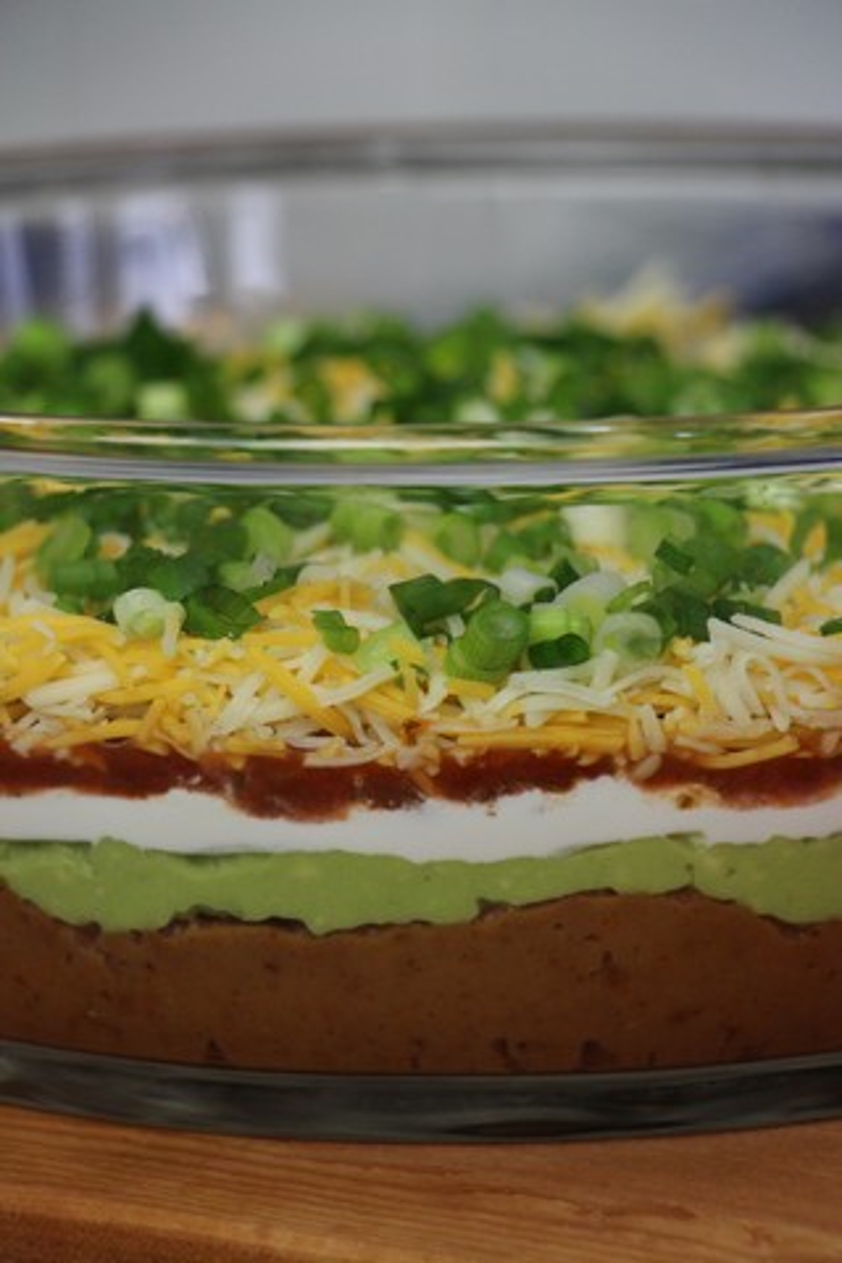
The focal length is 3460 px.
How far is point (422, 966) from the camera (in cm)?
47.3
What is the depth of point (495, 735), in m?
0.459
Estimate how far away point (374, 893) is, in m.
0.470
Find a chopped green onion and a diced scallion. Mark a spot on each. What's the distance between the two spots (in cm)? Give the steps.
Chopped green onion: at (435, 598), depth ≈ 46.1 cm
Diced scallion: at (490, 643), depth ≈ 45.4 cm
Offset in the image plane ≈ 0.9 cm
Depth offset = 46.1 − 45.4 = 0.7 cm
Distance = √(offset in the image plane² + depth offset²) = √(0.9² + 0.7²) = 1.1 cm
